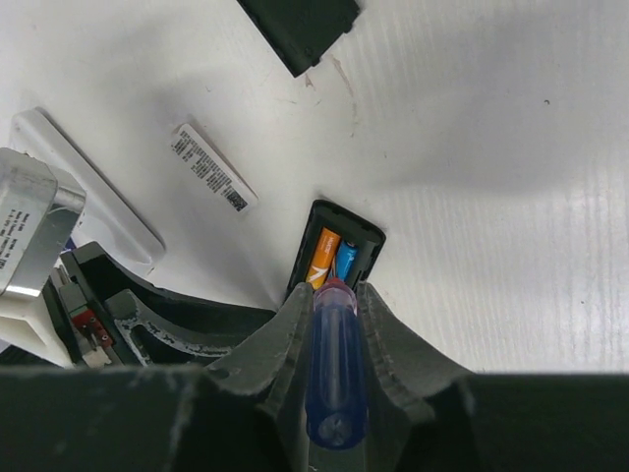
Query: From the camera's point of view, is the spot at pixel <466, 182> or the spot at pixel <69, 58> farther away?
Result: The spot at pixel <69, 58>.
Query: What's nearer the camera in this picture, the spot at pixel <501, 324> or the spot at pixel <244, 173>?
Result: The spot at pixel <501, 324>.
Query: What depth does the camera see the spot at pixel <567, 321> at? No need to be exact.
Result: 177 millimeters.
